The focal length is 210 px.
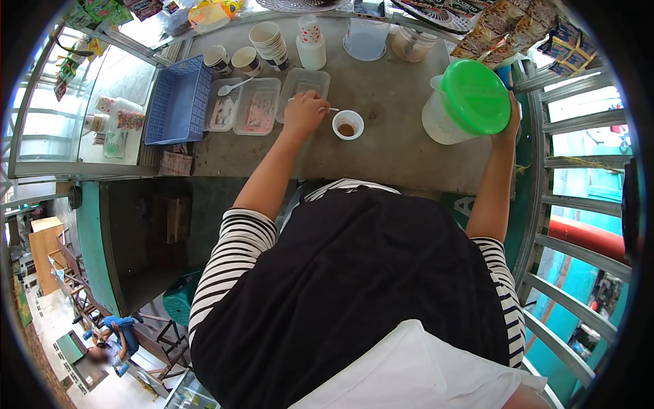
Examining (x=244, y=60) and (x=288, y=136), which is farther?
(x=244, y=60)

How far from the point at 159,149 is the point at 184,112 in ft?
0.521

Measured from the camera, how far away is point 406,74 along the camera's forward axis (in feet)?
1.593

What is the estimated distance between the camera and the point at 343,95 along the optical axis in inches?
20.10

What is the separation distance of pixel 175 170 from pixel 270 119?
344 millimetres

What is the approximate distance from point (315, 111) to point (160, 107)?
55.9 cm

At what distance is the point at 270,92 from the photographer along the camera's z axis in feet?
1.711

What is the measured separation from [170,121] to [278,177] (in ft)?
1.703

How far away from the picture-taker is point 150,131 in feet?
1.594

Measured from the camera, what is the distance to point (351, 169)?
53.9 cm

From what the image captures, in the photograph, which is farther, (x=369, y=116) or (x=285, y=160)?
(x=369, y=116)

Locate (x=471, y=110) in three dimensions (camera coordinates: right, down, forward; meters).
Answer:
(0.265, -0.173, 0.260)

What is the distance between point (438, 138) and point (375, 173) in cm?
20.0

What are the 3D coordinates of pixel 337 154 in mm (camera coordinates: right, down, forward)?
(50, -147, 537)

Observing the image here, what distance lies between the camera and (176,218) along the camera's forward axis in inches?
50.72

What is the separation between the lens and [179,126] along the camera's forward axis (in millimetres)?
561

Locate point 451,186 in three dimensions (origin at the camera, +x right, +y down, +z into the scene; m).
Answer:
(0.384, -0.069, 0.518)

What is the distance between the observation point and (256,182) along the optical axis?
0.382 meters

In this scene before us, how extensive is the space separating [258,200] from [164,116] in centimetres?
55.4

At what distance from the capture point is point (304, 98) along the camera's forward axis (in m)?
0.419
